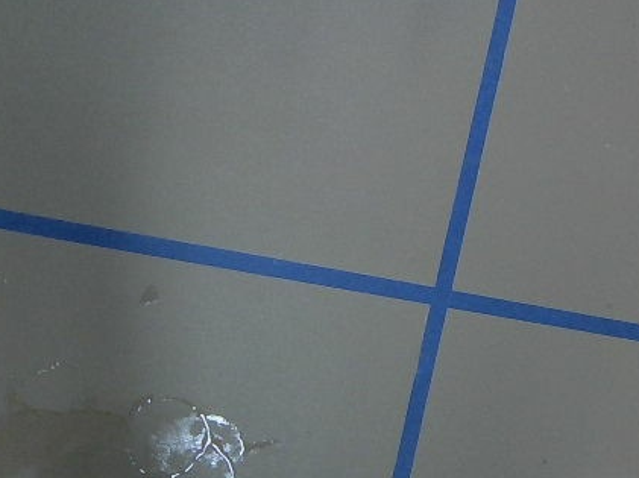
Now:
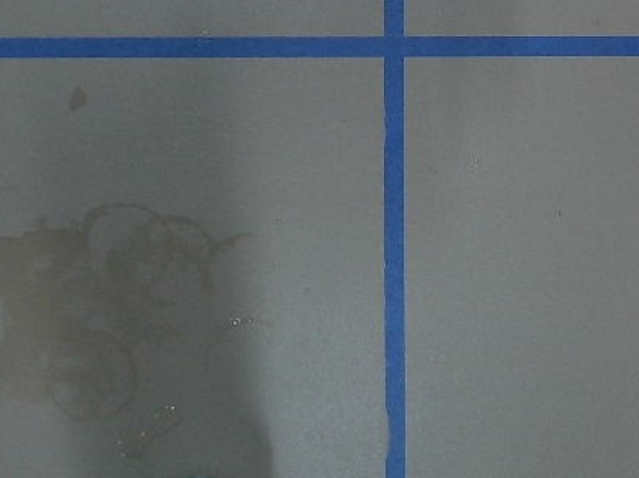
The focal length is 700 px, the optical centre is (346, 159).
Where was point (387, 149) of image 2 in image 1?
[415, 385]
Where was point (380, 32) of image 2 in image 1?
[432, 283]
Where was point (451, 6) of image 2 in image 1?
[496, 272]
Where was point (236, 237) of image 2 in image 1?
[266, 442]
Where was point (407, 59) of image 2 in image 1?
[450, 310]
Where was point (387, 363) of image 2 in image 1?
out of view
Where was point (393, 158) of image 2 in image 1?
[419, 394]
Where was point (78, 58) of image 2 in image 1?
[158, 257]
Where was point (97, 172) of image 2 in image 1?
[153, 364]
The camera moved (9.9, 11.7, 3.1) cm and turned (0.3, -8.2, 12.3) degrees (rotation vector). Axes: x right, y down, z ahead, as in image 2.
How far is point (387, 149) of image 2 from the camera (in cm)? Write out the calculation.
In image 1: (415, 385)
Lens distortion: small
Corrected for the turn = (415, 385) rotated by (-0.3, 8.2, -12.3) degrees = (567, 364)
Shift in y = 364 − 149 = 215 px
Pixels from centre = 364 − 159 = 205 px
Depth = (focal length × move down − pixels from centre × move ahead) ÷ shift = (700 × 11.7 − 205 × 3.1) ÷ 215 = (8190 − 635.5) ÷ 215 = 7554.5 ÷ 215 = 35.1 cm
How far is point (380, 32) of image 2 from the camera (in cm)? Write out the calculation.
In image 1: (432, 283)
Lens distortion: small
Corrected for the turn = (432, 283) rotated by (-0.3, 8.2, -12.3) degrees = (562, 258)
Shift in y = 258 − 32 = 226 px
Pixels from centre = 258 − 159 = 99 px
Depth = (focal length × move down − pixels from centre × move ahead) ÷ shift = (700 × 11.7 − 99 × 3.1) ÷ 226 = (8190 − 306.9) ÷ 226 = 7883.1 ÷ 226 = 34.9 cm
